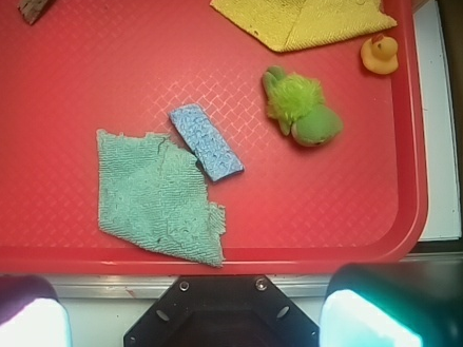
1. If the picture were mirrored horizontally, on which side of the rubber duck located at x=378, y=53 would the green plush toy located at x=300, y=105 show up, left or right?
right
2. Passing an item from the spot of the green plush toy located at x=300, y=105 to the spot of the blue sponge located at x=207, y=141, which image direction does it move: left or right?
left
